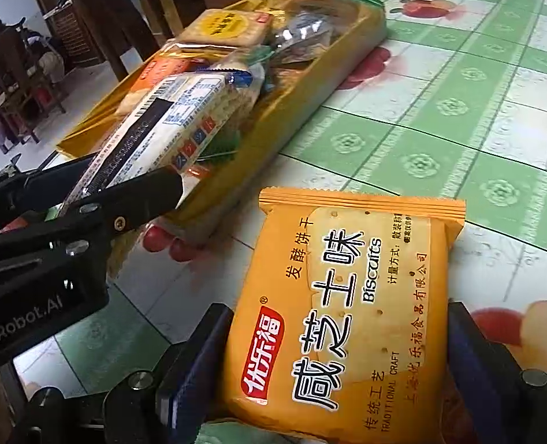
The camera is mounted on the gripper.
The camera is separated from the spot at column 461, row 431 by 4.1 inches.
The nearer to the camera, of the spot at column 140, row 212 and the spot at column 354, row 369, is the spot at column 354, row 369.
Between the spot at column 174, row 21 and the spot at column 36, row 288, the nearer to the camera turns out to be the spot at column 36, row 288.
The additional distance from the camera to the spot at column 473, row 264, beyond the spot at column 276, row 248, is 1.0 inches.
